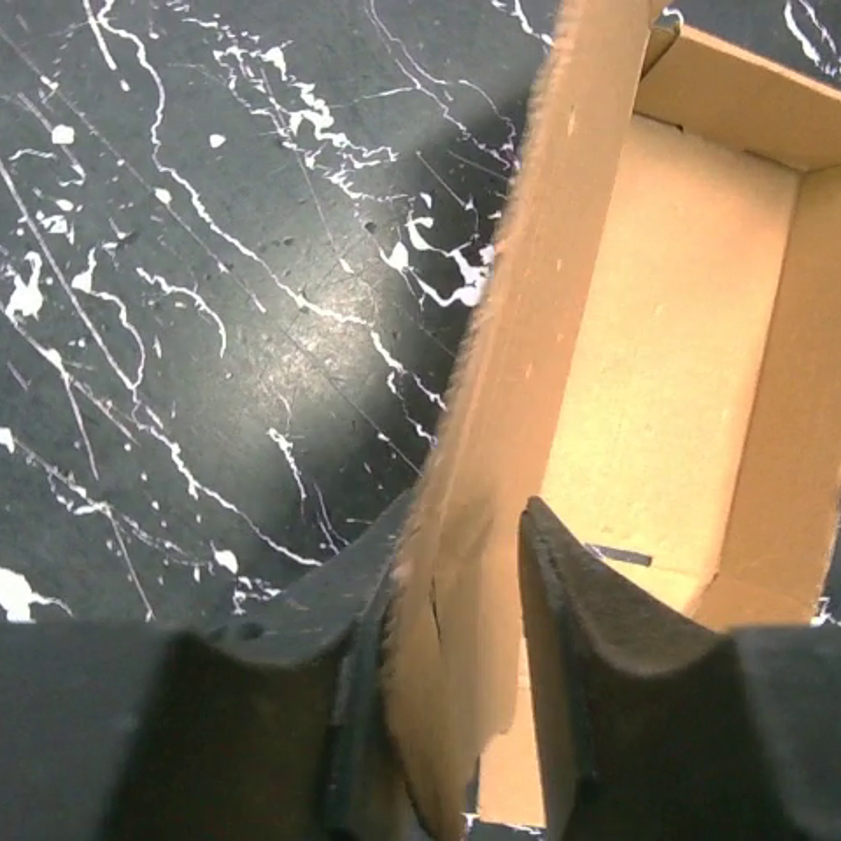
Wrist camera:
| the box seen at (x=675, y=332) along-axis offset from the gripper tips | 5.0 inches |
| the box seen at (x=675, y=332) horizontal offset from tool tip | Right 3.1 inches |
